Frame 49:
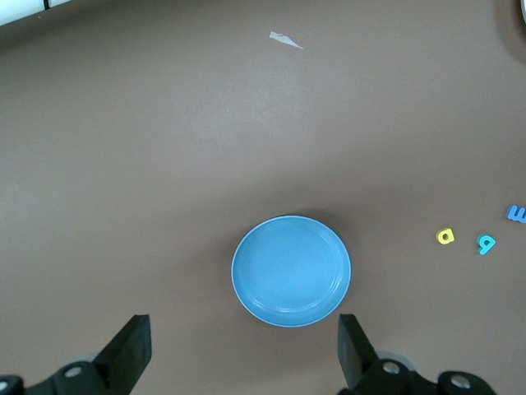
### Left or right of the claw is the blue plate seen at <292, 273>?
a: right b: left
a

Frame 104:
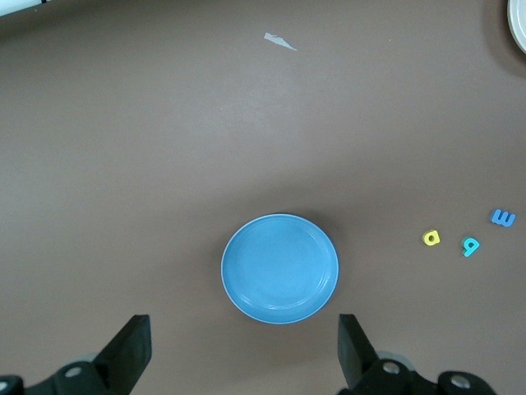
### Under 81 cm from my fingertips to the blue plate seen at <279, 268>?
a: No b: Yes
b

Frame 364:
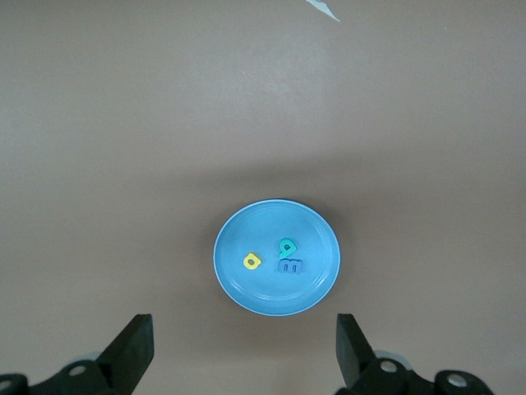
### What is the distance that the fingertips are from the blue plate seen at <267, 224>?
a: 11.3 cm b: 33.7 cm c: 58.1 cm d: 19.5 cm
b

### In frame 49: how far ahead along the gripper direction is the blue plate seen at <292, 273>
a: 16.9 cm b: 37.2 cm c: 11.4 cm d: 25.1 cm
b

